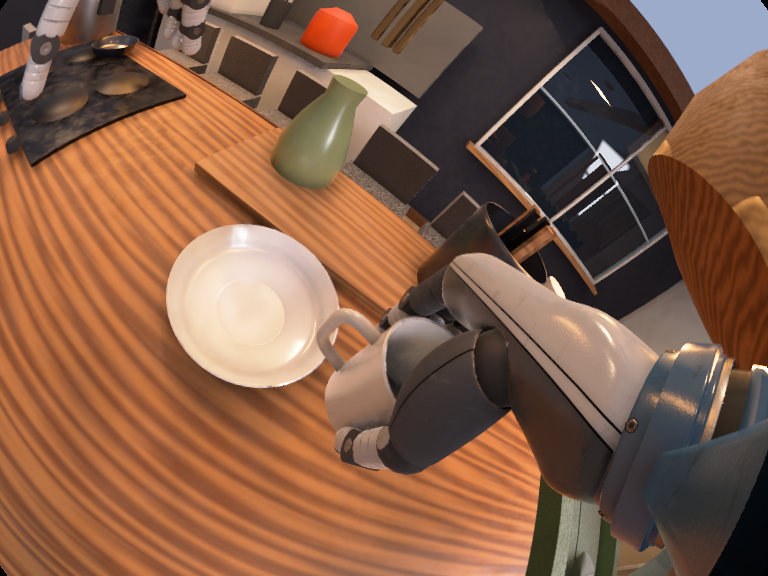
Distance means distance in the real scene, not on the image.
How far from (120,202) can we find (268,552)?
55.2cm

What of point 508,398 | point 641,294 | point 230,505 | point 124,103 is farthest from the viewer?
point 641,294

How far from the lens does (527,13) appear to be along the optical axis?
47.78 inches

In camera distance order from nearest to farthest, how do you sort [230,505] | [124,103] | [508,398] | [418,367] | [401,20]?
[508,398] < [418,367] < [230,505] < [401,20] < [124,103]

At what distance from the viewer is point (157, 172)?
0.378 meters

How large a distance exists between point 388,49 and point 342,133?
1.813 meters

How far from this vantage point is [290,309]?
41.2 cm

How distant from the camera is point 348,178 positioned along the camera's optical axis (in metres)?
0.660

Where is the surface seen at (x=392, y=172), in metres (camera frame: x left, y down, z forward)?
(-0.038, -0.516, 1.206)

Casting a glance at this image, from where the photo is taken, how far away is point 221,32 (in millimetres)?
1138

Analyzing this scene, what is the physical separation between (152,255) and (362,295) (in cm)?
35.7

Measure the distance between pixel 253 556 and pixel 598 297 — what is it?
345.8cm

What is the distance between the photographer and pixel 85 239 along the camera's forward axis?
0.253 m

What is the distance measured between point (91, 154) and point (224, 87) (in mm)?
1041

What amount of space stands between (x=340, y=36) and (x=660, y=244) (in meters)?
3.277

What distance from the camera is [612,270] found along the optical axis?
2.225m

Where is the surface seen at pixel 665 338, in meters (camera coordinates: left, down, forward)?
(-2.909, 0.522, 1.894)

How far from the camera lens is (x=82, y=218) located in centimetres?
25.6

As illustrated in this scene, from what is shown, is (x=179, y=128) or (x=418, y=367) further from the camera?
(x=179, y=128)

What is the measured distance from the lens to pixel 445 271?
7.11 inches

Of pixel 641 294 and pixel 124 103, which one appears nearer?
pixel 124 103

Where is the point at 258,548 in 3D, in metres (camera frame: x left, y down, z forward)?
(0.149, 0.310, 0.215)

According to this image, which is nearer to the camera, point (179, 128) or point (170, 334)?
point (170, 334)
